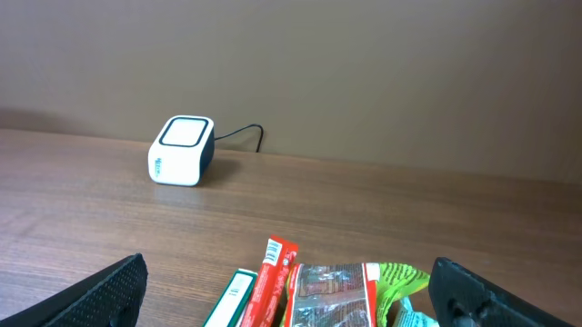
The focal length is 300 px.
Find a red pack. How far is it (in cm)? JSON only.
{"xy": [282, 249], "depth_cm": 28.5}
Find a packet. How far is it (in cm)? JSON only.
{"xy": [342, 294], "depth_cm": 24.0}
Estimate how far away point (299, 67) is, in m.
0.57
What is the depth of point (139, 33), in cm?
57.9
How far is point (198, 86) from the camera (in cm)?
61.0
